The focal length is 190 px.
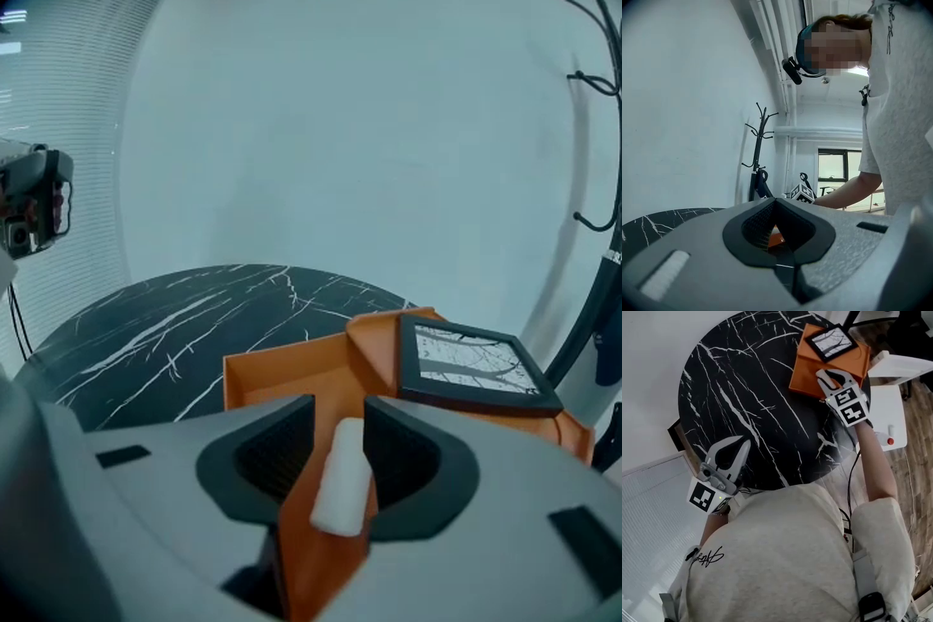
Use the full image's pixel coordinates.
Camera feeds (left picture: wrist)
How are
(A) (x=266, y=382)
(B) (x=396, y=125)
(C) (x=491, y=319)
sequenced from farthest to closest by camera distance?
(C) (x=491, y=319) → (B) (x=396, y=125) → (A) (x=266, y=382)

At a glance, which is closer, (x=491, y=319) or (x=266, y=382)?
(x=266, y=382)

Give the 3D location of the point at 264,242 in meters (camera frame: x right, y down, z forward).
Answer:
(-0.171, -0.244, 0.676)

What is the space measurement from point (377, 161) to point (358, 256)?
0.28m

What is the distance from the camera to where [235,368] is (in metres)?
0.18

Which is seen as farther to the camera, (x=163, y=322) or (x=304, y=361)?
(x=163, y=322)

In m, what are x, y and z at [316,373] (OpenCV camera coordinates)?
(0.005, 0.072, 0.218)

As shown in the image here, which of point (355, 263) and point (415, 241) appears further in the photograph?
point (355, 263)

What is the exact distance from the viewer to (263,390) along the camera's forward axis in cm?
20.4

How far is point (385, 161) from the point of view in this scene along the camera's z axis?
397mm

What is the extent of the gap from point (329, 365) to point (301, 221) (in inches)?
19.90

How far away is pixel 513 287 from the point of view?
0.36 m

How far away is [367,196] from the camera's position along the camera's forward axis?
0.46 meters

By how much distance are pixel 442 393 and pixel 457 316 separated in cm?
49.1

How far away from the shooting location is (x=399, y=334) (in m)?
0.18

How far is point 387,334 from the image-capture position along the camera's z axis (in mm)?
196

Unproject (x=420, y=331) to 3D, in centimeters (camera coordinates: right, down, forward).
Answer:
(11.2, 2.2, 18.0)

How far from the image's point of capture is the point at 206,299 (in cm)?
39.6

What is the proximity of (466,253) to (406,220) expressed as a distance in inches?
7.33

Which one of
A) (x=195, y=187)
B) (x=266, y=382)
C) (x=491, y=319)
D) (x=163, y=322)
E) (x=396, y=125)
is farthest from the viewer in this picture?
(x=195, y=187)

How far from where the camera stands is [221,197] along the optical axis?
26.99 inches

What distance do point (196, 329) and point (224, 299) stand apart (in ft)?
0.36

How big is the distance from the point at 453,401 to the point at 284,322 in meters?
0.28
